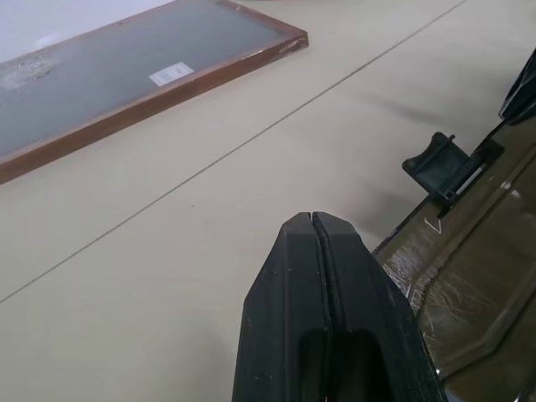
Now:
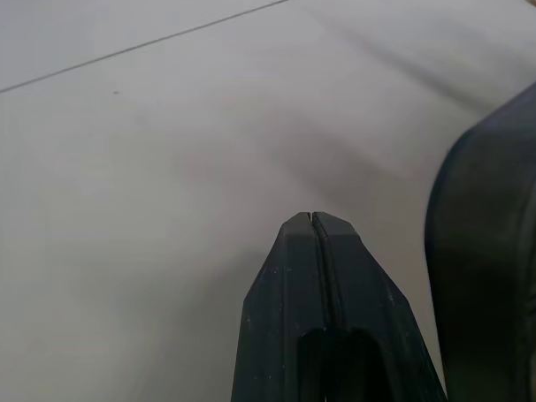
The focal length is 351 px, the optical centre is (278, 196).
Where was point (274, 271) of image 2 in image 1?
on the gripper
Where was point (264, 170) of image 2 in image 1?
hidden
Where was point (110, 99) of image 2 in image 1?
[195, 207]
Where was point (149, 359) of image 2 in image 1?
[216, 374]
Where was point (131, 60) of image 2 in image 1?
[208, 175]
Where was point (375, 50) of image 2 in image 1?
[390, 126]
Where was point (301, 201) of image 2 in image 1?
hidden
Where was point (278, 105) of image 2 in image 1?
[306, 191]
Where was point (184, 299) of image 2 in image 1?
[237, 338]
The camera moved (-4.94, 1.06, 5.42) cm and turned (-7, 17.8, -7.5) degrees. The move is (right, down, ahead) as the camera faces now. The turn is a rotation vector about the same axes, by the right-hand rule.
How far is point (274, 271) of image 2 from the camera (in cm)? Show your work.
Match in image 1: it moves with the camera, so can't triangulate
Depth ≈ 6.9 cm
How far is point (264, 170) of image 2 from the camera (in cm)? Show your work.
Match in image 1: hidden, so can't triangulate
Depth ≈ 14.0 cm
